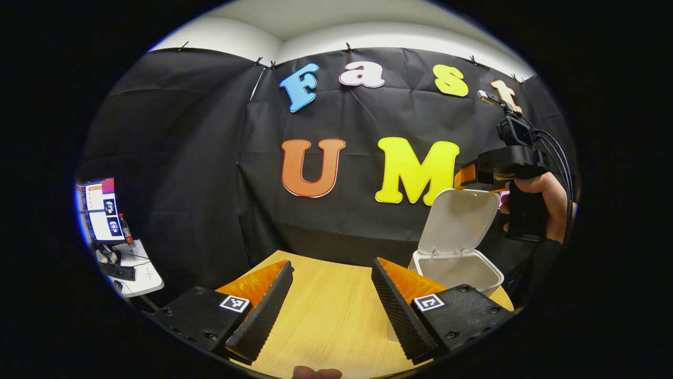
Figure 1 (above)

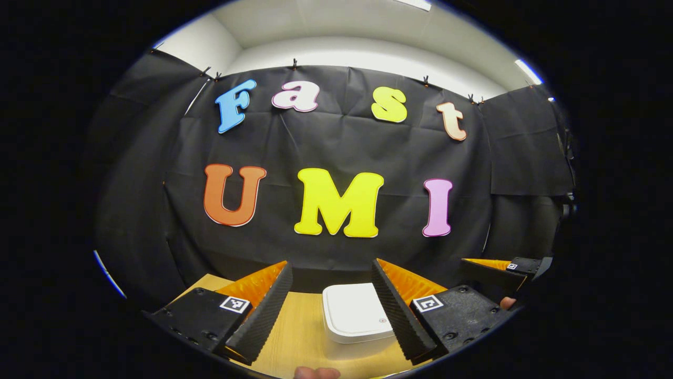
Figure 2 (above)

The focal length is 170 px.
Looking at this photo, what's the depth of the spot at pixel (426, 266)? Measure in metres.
0.643 metres
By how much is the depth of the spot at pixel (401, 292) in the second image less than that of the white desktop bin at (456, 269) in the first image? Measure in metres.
0.212 metres
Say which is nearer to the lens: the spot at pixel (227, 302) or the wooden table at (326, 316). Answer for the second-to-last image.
the spot at pixel (227, 302)
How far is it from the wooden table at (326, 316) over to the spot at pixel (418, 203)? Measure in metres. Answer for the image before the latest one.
0.591 metres
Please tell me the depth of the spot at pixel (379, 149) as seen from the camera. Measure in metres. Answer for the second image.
0.695 metres
